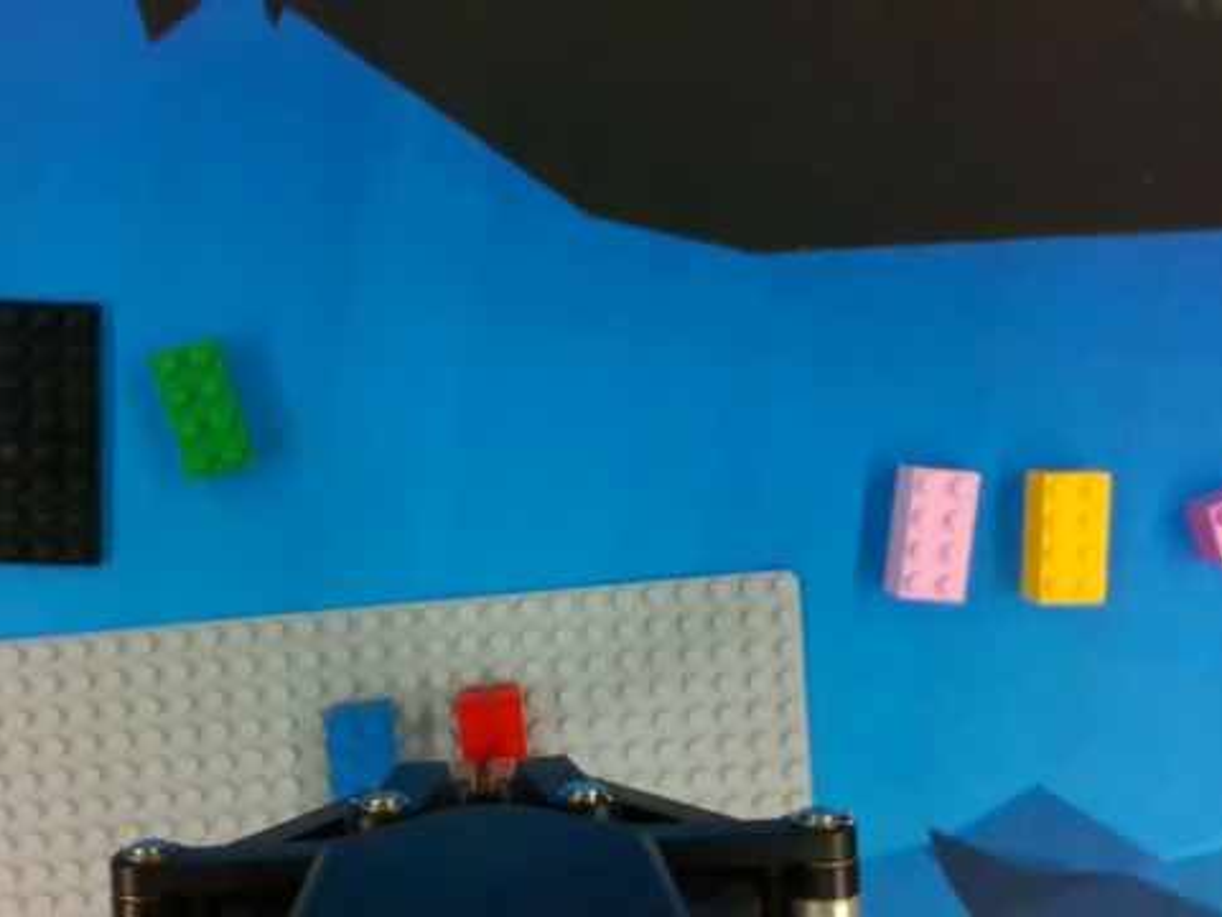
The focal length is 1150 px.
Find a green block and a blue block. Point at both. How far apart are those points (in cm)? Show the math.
Green block: pixel (189, 368), depth ≈ 27.4 cm
Blue block: pixel (360, 722), depth ≈ 28.1 cm
Difference across the image ≈ 9.5 cm
Depth difference = 28.1 − 27.4 = 0.7 cm
Total distance = √(difference across the image² + depth difference²) = √(9.5² + 0.7²) = 9.5 cm
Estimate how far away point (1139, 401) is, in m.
0.29
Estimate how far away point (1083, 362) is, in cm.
28.6
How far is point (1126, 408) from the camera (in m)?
0.29
